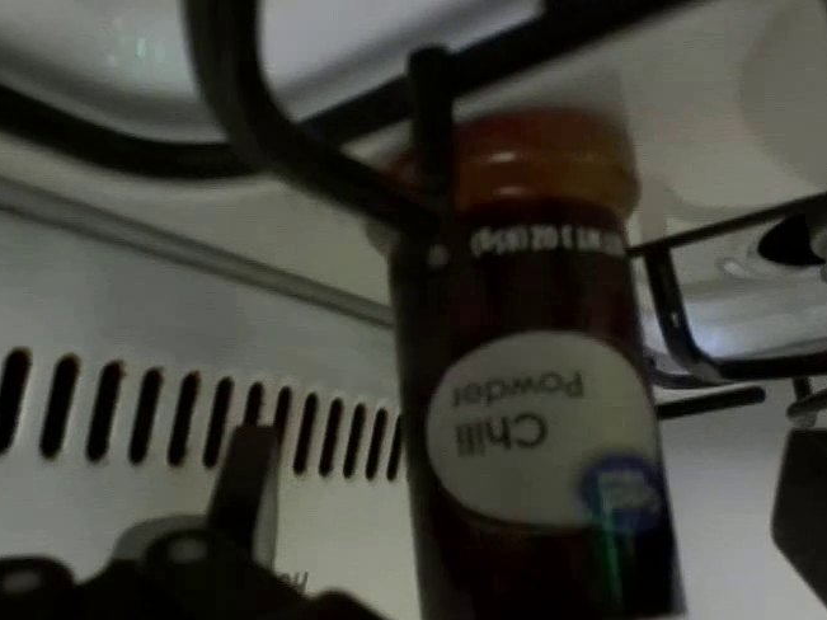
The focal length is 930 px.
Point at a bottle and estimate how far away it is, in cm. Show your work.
Location: (544, 538)
Edges: (403, 405), (643, 379)
Size in the image = sqrt((643 - 403)**2 + (405 - 379)**2) = 241 px
Real size ~ 3.7 cm
Distance from the camera = focal length * real size / size in the image = 930 * 3.7 / 241 = 14.3 cm
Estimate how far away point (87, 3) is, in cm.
12.9
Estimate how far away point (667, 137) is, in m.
0.17
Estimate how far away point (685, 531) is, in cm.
52.1
